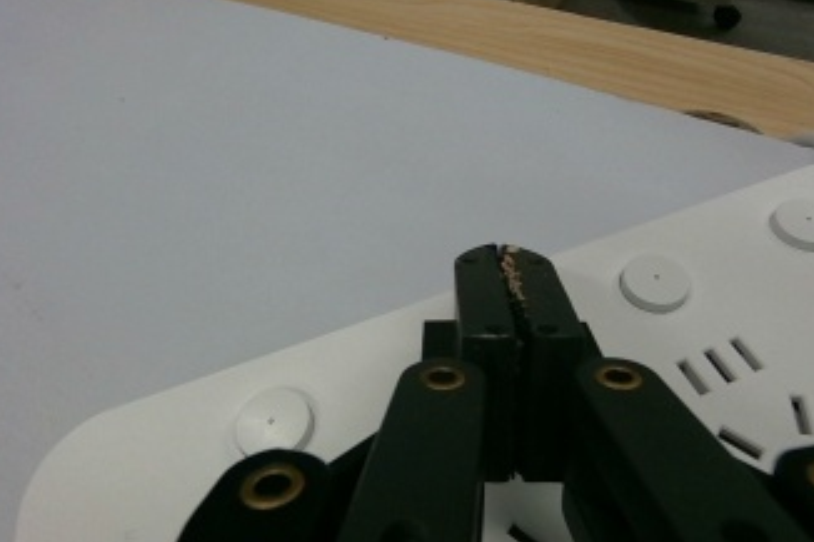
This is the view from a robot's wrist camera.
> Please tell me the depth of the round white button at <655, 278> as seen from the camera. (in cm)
12cm.
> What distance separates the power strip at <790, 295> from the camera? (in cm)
11cm.
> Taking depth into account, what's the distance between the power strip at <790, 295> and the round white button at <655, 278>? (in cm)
They're about 3cm apart.
